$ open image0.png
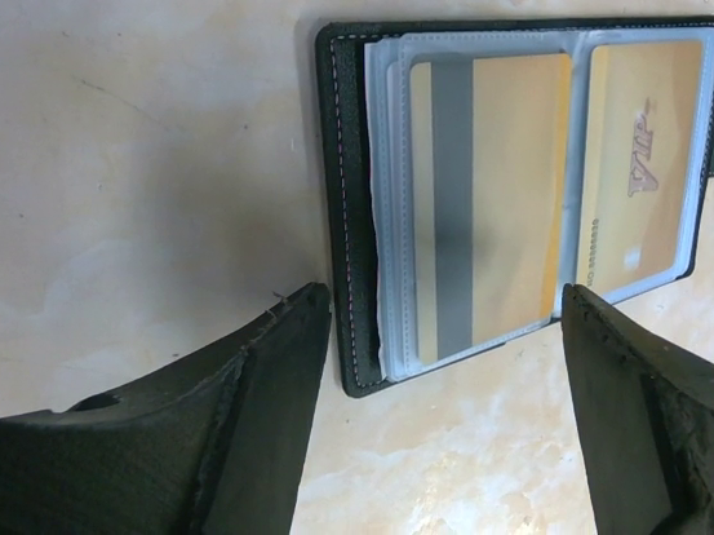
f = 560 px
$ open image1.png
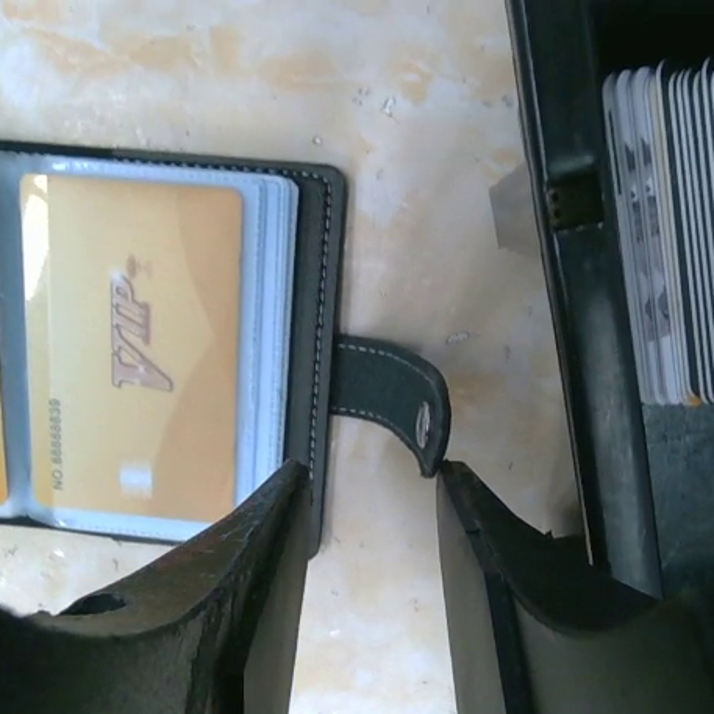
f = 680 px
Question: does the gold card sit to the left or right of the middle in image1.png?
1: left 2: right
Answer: 1: left

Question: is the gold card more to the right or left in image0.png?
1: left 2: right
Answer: 2: right

